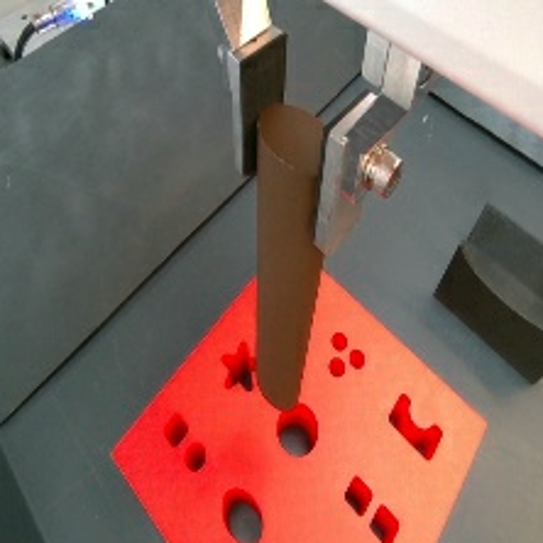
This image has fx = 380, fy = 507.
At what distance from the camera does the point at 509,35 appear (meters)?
0.061m

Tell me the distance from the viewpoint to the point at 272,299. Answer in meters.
0.191m

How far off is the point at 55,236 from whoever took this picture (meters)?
0.387m

